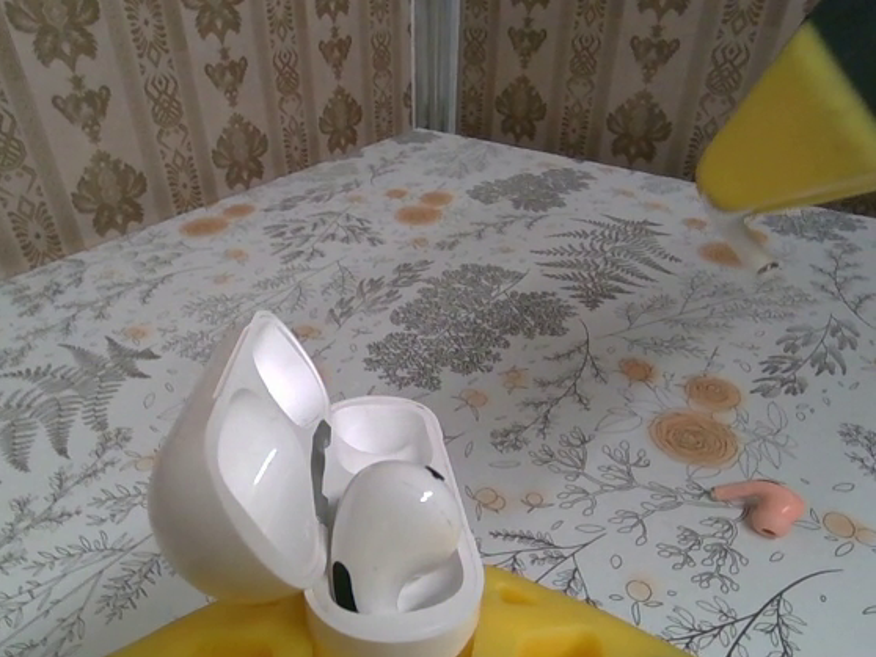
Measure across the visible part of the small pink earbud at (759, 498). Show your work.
True size ≈ 2.0 cm
Edge pixels: (744, 519), (774, 481)
Size in the image = √((774 - 744)² + (519 - 481)²) = 48 px
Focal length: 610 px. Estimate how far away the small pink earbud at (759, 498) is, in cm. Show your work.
Distance = focal length · true size / size in the image = 610 · 2.0 / 48 = 25.4 cm
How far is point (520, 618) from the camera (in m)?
0.07
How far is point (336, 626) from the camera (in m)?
0.06
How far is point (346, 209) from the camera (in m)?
0.54
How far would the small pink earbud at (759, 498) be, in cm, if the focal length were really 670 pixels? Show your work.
Distance = focal length · true size / size in the image = 670 · 2.0 / 48 = 27.9 cm
